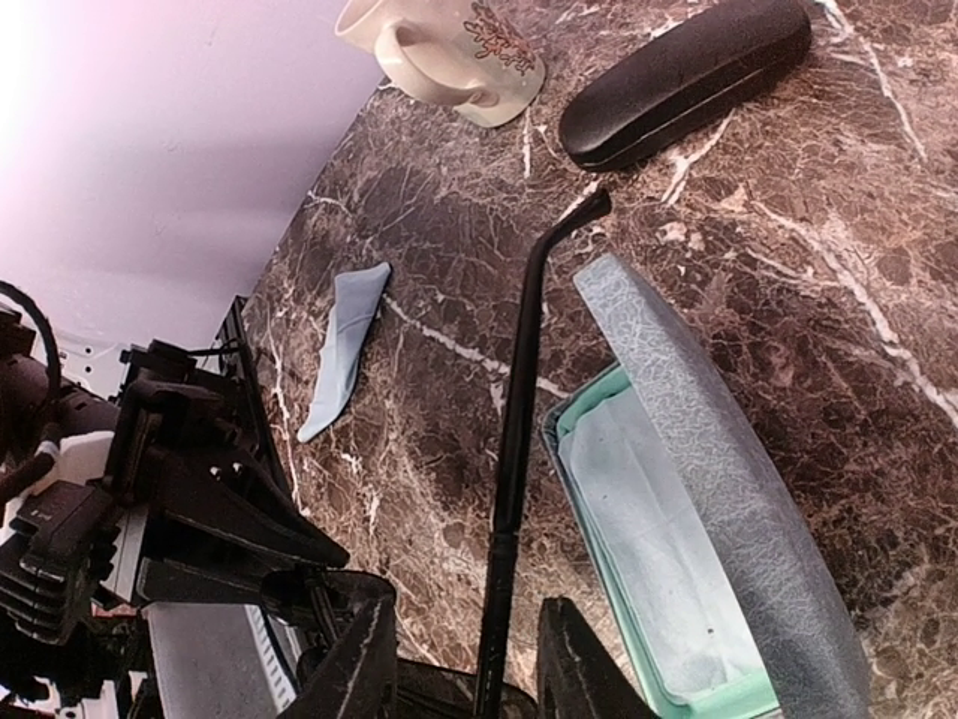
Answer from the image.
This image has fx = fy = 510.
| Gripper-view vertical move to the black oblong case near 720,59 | up |
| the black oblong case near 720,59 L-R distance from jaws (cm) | right 12.4 |
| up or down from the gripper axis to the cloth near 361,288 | down |
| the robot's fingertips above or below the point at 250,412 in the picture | below |
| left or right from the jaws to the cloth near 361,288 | left |
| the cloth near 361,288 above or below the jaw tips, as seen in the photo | above |
